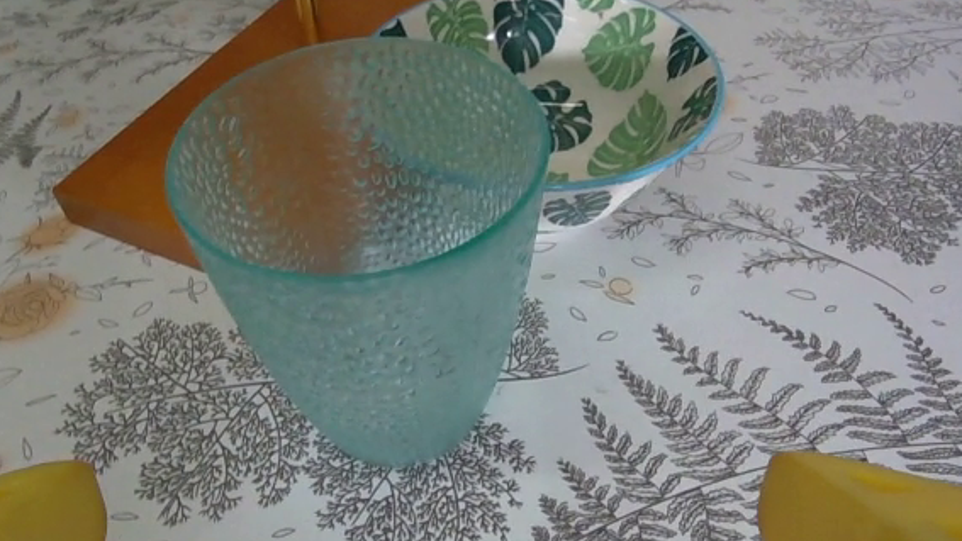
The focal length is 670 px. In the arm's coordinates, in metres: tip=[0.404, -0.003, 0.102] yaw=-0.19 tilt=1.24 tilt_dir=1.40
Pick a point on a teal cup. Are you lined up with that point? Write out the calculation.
Teal cup: at (360, 258)
Spot straight below the gripper: below the image
Offset right in the image ≈ -0.022 m
Offset up in the image ≈ 0.093 m
Image right, in the arm's axes = (cos(yaw), sin(yaw)) = (cos(-0.19), sin(-0.19)) = (0.982, -0.189)
Image up, in the arm's axes = (-sin(yaw), cos(yaw)) = (0.189, 0.982)
Move = offset right × image right + offset up × image up = -0.022 × (0.982, -0.189) + 0.093 × (0.189, 0.982) = (-0.004, 0.095) m
New position = tip + move = (0.404, -0.003) + (-0.004, 0.095) = (0.400, 0.092) m
Distance to move = √((-0.004)² + 0.095²) = 0.095 m
Lined up (within 0.02 m)? 0.095 ≥ 0.02, so no
